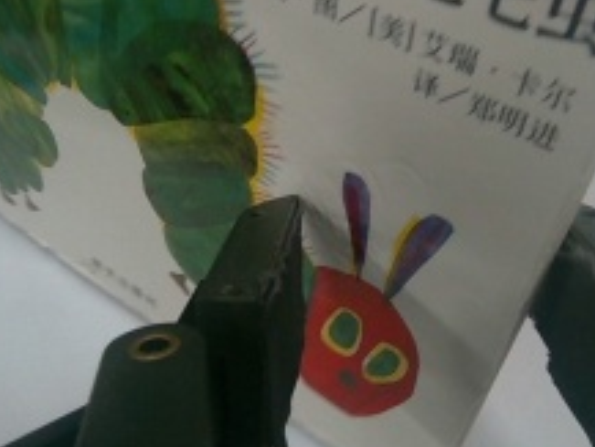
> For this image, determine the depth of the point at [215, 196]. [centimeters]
10.9 cm.
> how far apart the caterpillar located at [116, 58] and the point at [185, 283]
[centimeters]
5.9 cm.
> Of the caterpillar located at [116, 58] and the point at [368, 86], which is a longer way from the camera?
The caterpillar located at [116, 58].
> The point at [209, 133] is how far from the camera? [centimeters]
10.0 cm.
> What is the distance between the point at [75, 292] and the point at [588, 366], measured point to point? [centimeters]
15.7 cm.
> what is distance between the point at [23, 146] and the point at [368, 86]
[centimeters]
12.4 cm.
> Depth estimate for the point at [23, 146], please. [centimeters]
16.9 cm.
